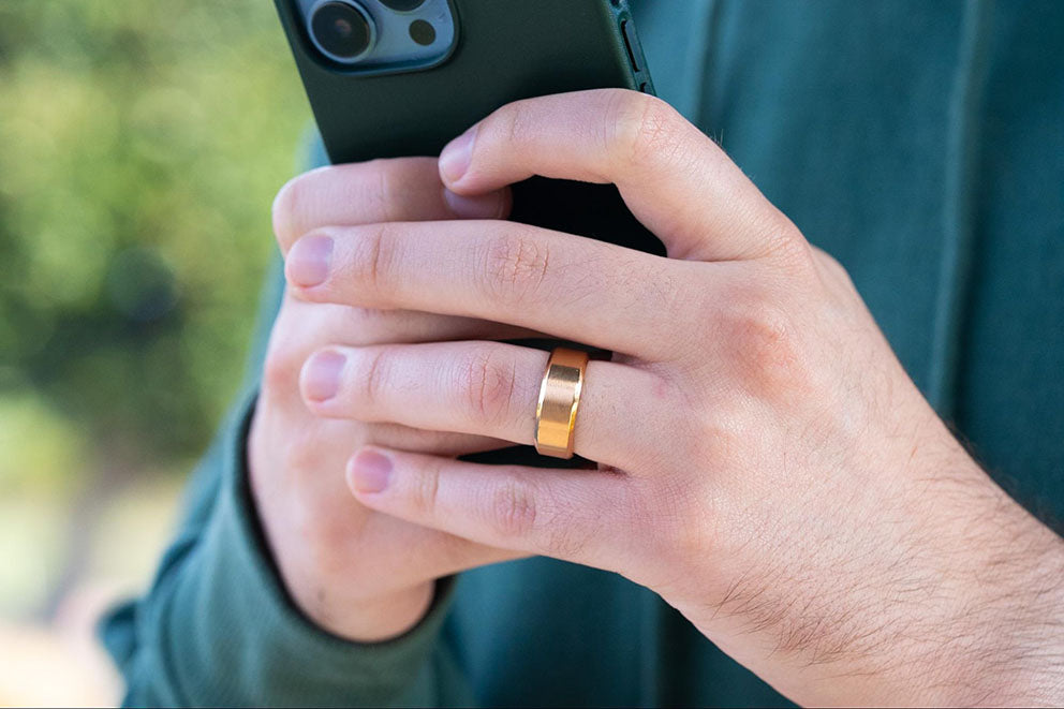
From where the camera stands, is the gold ring located at (x=559, y=402) or point (x=360, y=590) closer? Return JSON.
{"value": "gold ring located at (x=559, y=402)"}
Are the camera and point (x=781, y=25) less than 200 millimetres apart? Return JSON.
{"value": false}
What is the direct line distance between point (x=781, y=25) and point (x=823, y=513) (millimetres)? Return JSON.
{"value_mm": 181}
distance camera point (x=823, y=513)
Give it in millimetres. Return JSON.
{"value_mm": 280}
Estimate the distance from the camera to point (x=496, y=499). Give it in millimetres. Return JSON.
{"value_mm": 288}
What is the direct line distance between the gold ring located at (x=559, y=402) and point (x=360, y=590) (millimetres)? Return JSON.
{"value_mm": 91}
